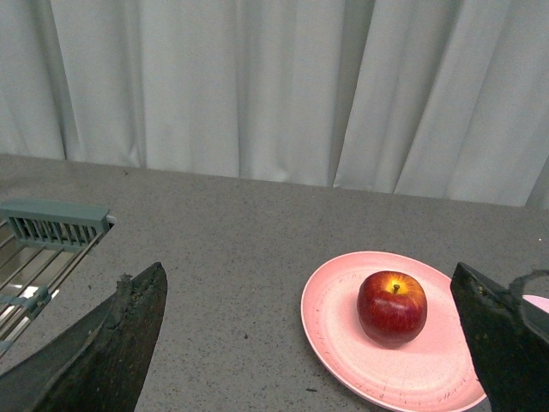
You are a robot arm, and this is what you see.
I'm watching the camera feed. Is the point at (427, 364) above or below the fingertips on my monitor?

below

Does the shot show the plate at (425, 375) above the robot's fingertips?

no

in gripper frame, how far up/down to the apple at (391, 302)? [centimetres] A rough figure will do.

20 centimetres down

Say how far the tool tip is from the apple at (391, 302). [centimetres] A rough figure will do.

30 centimetres

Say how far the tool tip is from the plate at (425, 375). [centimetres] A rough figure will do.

35 centimetres

